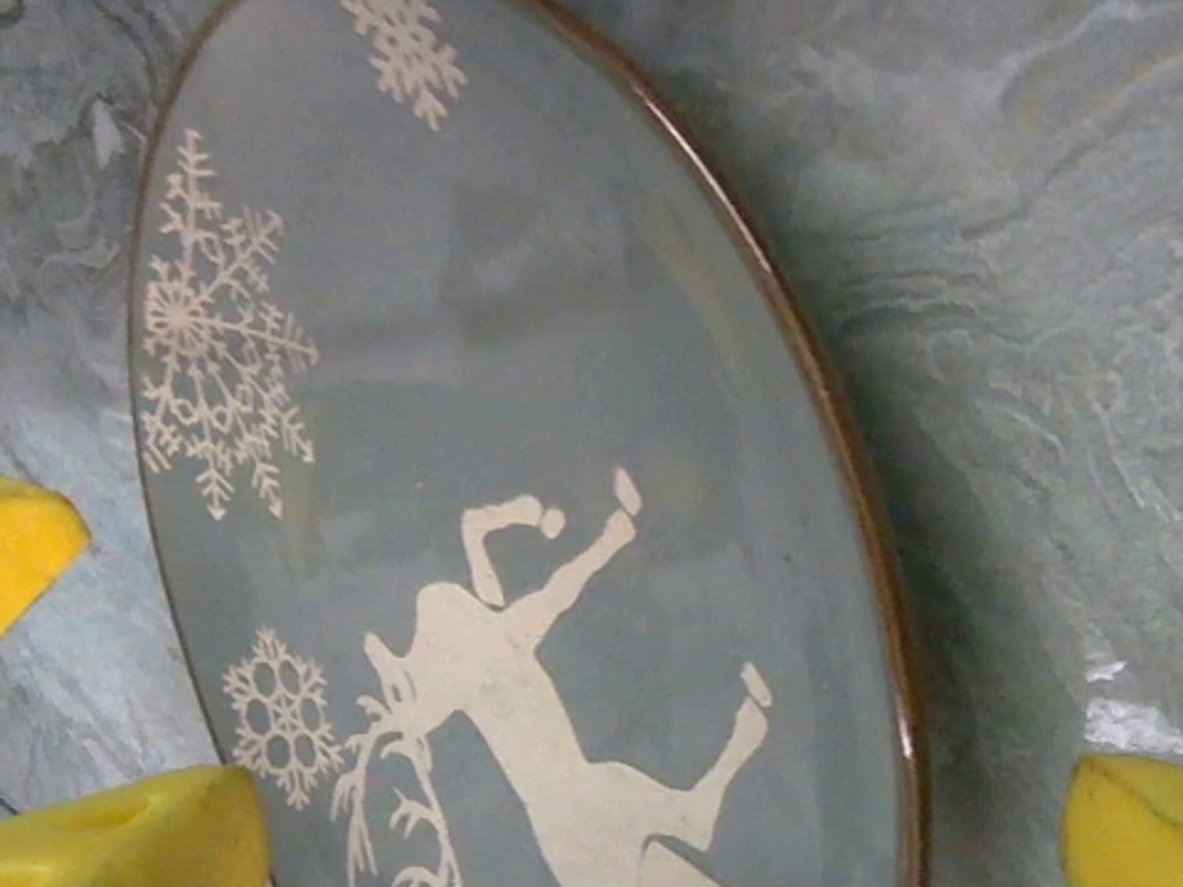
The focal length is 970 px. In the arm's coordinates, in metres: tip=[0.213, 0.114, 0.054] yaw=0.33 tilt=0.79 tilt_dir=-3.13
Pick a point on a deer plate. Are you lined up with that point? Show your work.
Deer plate: at (506, 491)
Spot straight below the gripper: (830, 700)
Error right in the picture ≈ -0.066 m
Error up in the picture ≈ 0.013 m
Picture right, in the arm's axes = (cos(yaw), sin(yaw)) = (cos(0.33), sin(0.33)) = (0.946, 0.324)
Picture up, in the arm's axes = (-sin(yaw), cos(yaw)) = (-0.324, 0.946)
Move = error right × picture right + error up × picture up = -0.066 × (0.946, 0.324) + 0.013 × (-0.324, 0.946) = (-0.067, -0.009) m
New position = tip + move = (0.213, 0.114) + (-0.067, -0.009) = (0.146, 0.105) m
Distance to move = √((-0.067)² + (-0.009)²) = 0.068 m
Lined up (within 0.02 m)? 0.068 ≥ 0.02, so no
